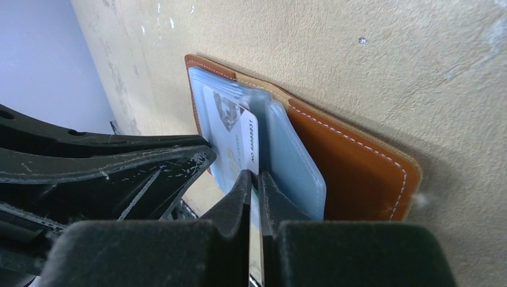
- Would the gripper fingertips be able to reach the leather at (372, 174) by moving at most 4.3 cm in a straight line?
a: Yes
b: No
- b
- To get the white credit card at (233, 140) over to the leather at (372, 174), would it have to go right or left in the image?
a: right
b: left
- a
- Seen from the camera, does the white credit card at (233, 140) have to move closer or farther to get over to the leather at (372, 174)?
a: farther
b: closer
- b
